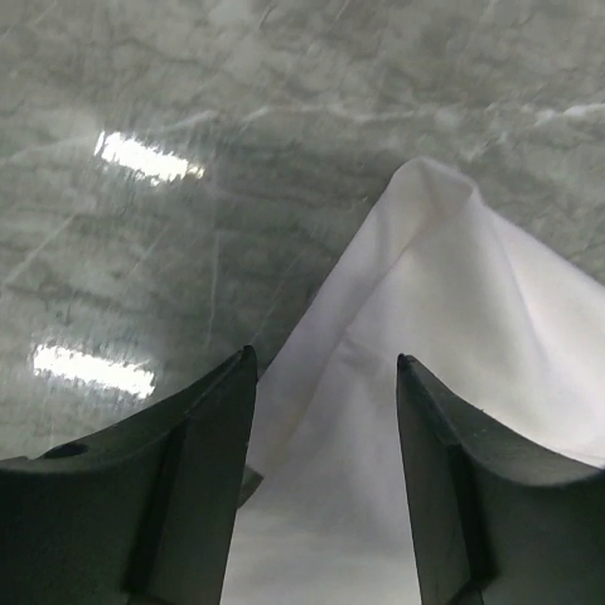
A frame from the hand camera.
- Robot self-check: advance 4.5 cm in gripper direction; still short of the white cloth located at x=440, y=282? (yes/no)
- no
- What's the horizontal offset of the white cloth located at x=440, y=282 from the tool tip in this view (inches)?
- right: 1.5 in
